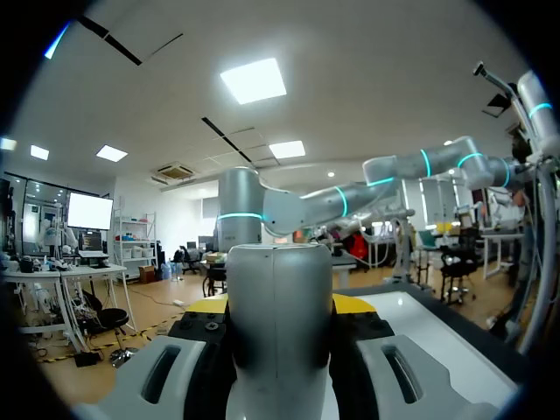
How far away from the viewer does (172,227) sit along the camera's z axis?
479.7cm

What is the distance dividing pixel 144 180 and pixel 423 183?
7.600 m

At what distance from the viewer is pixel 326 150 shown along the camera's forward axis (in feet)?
11.452

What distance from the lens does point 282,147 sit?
3.241m

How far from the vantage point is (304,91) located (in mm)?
1824

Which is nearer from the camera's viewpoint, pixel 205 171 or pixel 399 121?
pixel 399 121

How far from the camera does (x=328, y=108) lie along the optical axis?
7.108 feet

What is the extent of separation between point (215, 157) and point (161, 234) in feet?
9.408

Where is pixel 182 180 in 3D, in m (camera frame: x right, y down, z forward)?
(-2.773, -0.974, 4.428)

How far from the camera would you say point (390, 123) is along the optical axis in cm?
235.7

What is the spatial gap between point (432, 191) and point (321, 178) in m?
3.216

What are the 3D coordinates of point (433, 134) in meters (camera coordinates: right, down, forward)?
(2.822, -1.560, 2.397)

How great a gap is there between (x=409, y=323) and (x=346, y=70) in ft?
7.078

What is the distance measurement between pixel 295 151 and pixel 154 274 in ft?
13.834

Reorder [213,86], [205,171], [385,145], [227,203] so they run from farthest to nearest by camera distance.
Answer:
1. [205,171]
2. [385,145]
3. [213,86]
4. [227,203]

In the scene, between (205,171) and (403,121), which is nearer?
(403,121)

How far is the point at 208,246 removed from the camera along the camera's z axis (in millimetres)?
4776

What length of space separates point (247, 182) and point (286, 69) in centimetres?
179.6

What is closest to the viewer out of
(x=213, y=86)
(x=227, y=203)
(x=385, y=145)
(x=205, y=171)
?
(x=227, y=203)

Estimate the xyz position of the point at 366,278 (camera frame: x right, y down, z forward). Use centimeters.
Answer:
(160.6, 122.5, 325.8)

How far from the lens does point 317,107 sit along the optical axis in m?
2.130

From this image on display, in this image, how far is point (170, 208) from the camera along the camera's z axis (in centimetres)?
478.0

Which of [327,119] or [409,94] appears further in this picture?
[327,119]
